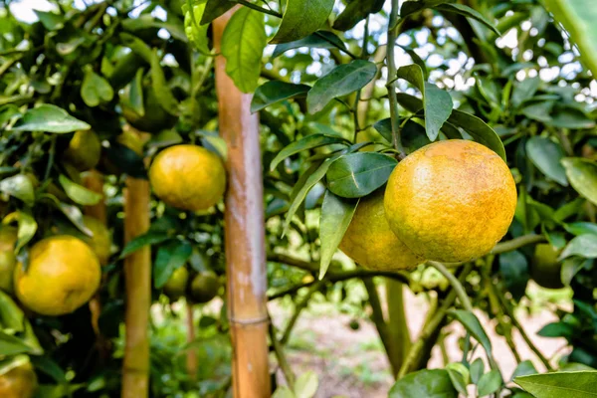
Q1. What does the yellow-green orange at <451, 200> measure across?
A1. 75 millimeters

Q2. How far does the yellow-green orange at <451, 200> lie from the point of view of this shot?
A2. 481 millimeters

Q3. At what distance from the camera does the bamboo stake at <99, 214> appear?
A3. 886 millimeters

